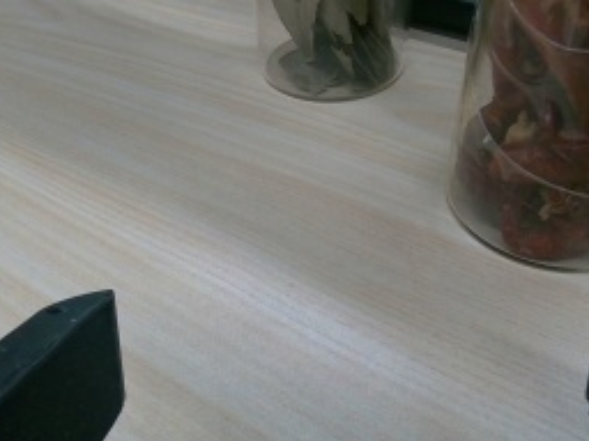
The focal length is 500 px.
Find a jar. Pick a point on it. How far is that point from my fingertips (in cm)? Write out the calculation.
Where the fingertips would meet: at (347, 304), depth ~ 11.2 cm
Jar: at (330, 40), depth ~ 19.2 cm
Ahead = object depth - fingertip depth = 19.2 - 11.2 = 8.0 cm
Right of the fingertips ~ 0.0 cm
Down from the fingertips ~ -9.7 cm
Distance = sqrt(ahead**2 + right**2 + down**2) = sqrt(8.0**2 + 0.0**2 + (-9.7)**2) = 12.6 cm
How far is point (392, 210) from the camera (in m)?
0.167
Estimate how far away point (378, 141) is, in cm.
19.0
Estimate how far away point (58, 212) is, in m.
0.174
